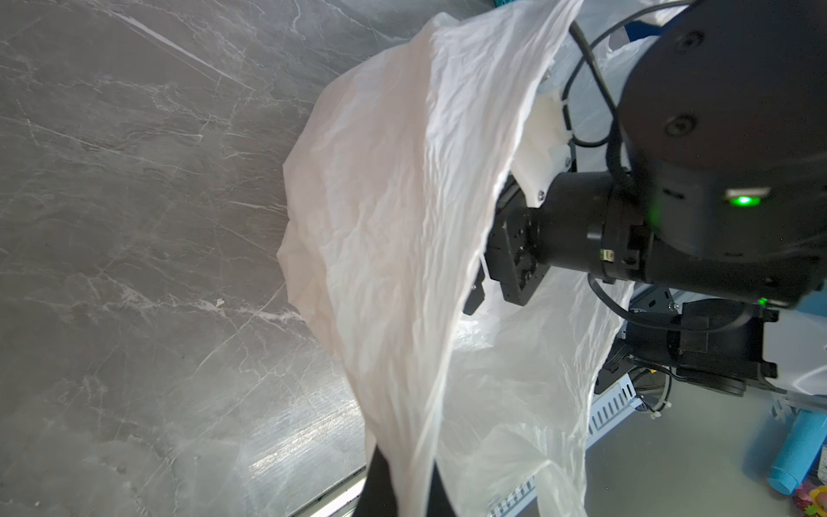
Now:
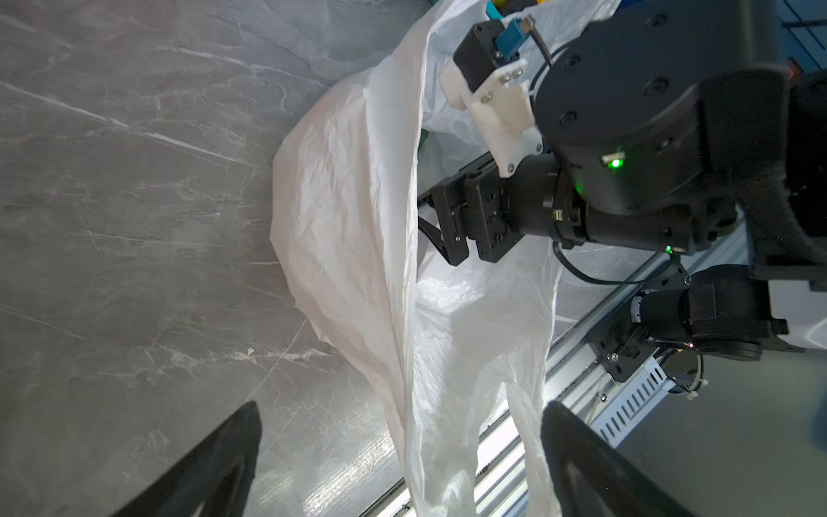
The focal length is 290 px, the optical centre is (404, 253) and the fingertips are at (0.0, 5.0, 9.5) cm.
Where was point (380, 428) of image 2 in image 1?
[355, 408]
